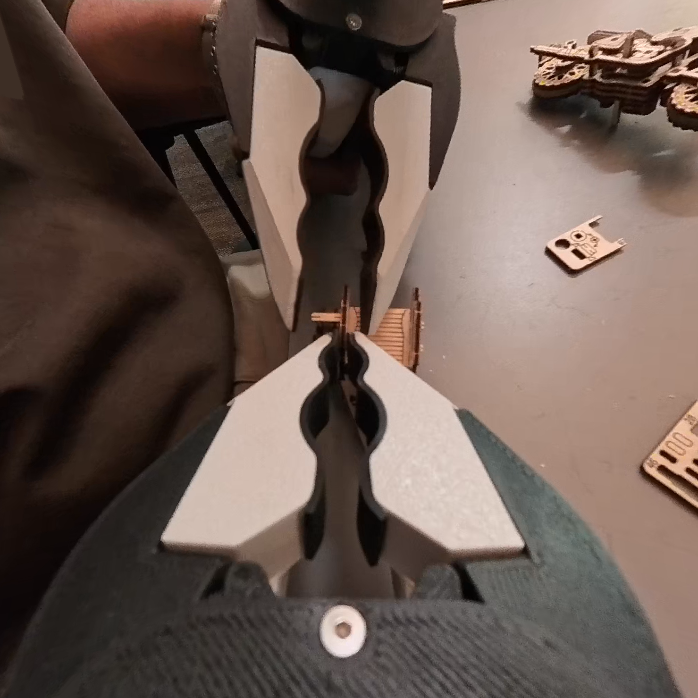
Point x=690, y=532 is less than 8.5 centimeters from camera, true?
Nope.

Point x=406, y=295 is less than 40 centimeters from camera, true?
Yep.

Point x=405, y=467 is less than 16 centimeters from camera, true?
Yep.

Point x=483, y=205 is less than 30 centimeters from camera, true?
Yep.

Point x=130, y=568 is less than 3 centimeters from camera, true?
Nope.

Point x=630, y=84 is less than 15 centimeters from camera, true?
Nope.

